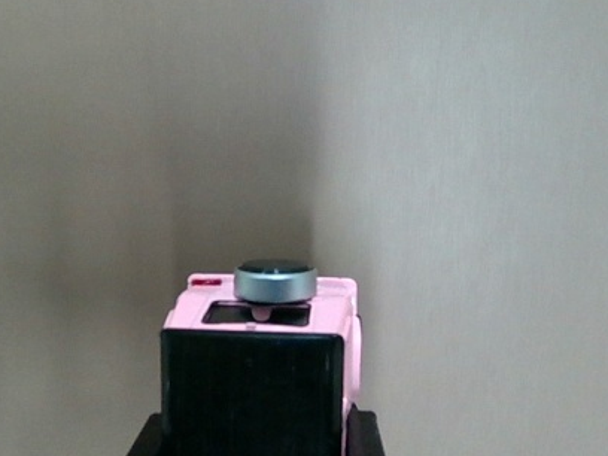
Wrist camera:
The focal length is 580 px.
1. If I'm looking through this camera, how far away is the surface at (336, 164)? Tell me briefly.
Roughly 21.2cm from the viewpoint.
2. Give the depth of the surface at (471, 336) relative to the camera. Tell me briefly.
Roughly 21.7cm.
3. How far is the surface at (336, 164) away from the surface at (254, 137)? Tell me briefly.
Around 3.2cm.
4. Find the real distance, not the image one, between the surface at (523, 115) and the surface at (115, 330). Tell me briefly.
~17.2cm
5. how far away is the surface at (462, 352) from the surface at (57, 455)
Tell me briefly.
Around 16.5cm, point to point.
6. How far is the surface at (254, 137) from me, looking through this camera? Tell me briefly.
Somewhere near 21.1cm.
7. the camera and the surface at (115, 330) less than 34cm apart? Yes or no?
yes
